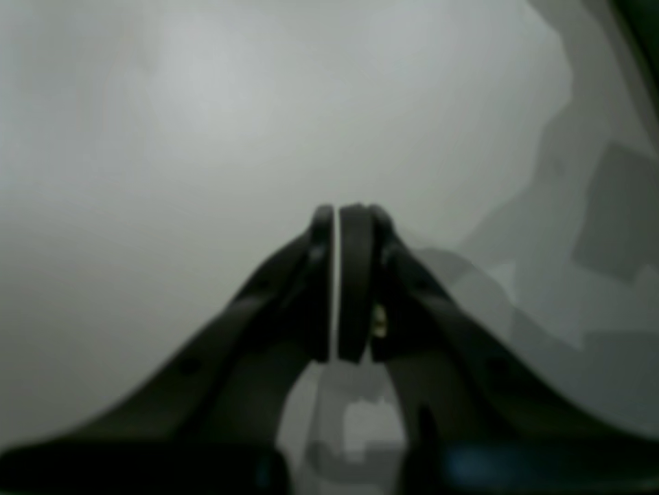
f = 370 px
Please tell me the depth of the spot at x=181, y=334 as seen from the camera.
Approx. 15.1cm.
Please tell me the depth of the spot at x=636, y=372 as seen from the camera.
Approx. 15.9cm.
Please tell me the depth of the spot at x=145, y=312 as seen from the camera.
Approx. 15.1cm.
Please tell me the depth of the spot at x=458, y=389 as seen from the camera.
Approx. 6.1cm.
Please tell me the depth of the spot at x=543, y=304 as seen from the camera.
Approx. 15.5cm.
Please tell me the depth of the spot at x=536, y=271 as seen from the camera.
Approx. 15.4cm.
